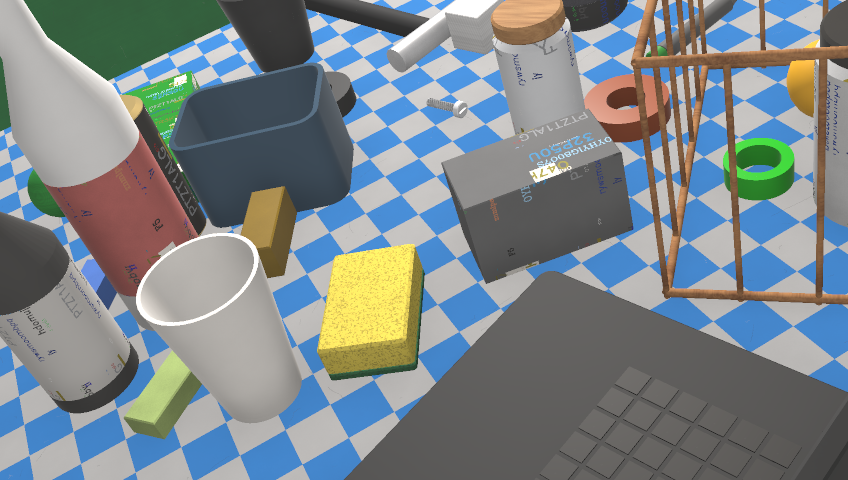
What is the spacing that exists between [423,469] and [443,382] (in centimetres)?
6.6

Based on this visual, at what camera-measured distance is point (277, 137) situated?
761 mm

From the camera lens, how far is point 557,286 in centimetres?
65.0

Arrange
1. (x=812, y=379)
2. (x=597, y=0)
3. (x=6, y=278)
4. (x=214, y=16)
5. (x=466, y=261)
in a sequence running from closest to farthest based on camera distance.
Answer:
(x=812, y=379), (x=6, y=278), (x=466, y=261), (x=597, y=0), (x=214, y=16)

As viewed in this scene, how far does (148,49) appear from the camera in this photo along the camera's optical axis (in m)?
1.227

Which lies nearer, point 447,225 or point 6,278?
point 6,278

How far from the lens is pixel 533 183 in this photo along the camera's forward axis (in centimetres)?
64.2

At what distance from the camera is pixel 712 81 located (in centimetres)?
79.7

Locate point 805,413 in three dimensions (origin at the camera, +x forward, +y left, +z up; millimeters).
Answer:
(528, -214, -97)

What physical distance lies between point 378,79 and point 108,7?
44.0cm

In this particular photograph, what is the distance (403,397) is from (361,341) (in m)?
0.047

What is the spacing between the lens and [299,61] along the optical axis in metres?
1.003

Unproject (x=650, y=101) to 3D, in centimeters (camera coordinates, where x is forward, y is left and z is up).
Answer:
(76.7, -18.4, 11.3)

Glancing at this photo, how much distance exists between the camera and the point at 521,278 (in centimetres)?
68.3

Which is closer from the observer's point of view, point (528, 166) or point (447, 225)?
point (528, 166)

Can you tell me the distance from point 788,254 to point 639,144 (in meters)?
0.169

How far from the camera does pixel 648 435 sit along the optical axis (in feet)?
1.784
